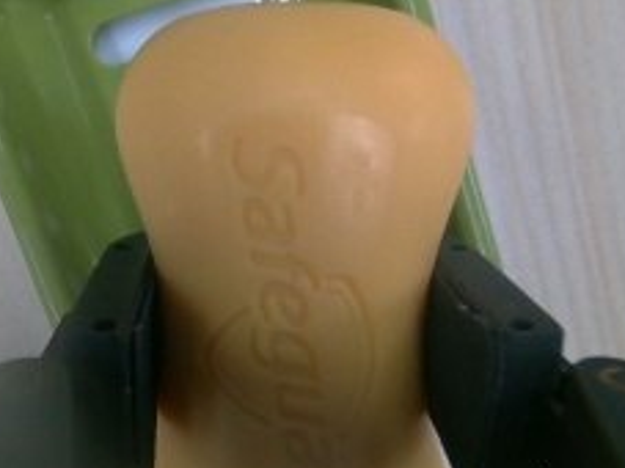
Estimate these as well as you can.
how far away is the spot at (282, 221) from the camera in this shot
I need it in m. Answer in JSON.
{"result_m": 0.066}

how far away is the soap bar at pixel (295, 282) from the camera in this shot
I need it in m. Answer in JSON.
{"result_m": 0.068}

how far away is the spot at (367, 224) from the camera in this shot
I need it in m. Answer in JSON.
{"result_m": 0.068}

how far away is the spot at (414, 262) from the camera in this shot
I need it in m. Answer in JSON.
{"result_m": 0.075}

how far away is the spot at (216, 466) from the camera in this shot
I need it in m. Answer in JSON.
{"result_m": 0.074}

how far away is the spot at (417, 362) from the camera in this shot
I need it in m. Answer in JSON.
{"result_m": 0.080}

